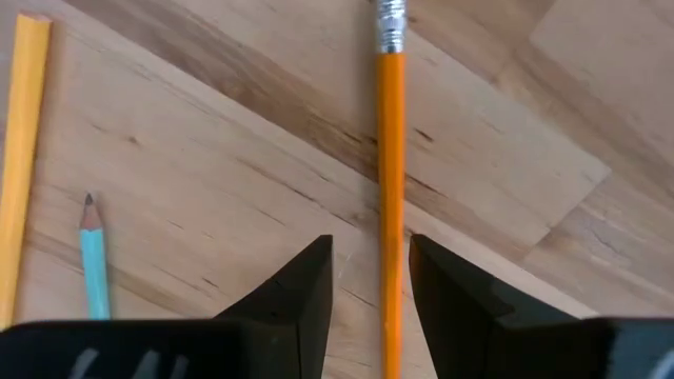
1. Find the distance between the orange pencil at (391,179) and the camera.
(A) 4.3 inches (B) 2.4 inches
A
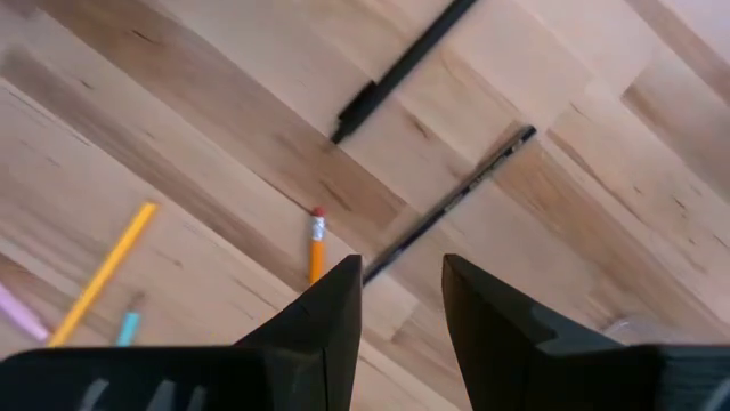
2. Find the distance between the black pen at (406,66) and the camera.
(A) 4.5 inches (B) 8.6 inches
B
